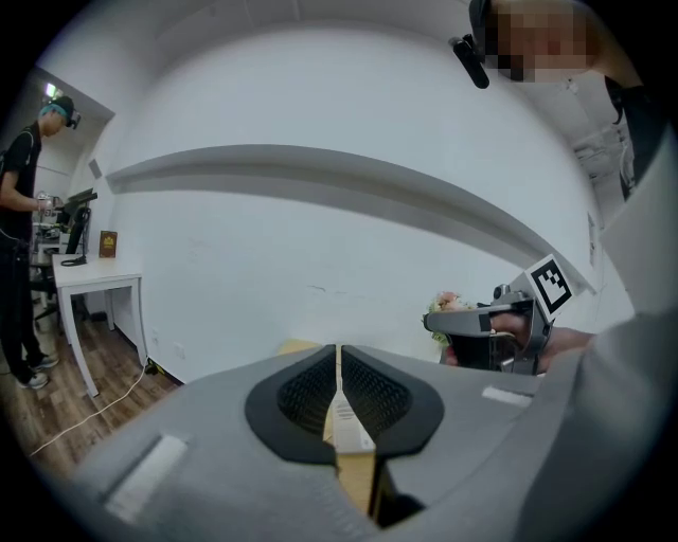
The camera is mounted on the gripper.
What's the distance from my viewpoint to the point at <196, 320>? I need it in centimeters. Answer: Around 68.9 cm.
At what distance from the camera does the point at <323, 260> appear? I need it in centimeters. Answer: The point at <323, 260> sits about 66.8 cm away.
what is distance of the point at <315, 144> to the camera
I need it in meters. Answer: 0.484 m.
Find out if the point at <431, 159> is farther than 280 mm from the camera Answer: Yep
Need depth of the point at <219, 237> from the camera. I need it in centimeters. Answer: Roughly 66.7 cm from the viewpoint.
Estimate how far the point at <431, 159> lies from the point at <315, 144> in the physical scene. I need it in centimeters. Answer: Straight line: 43.4 cm.
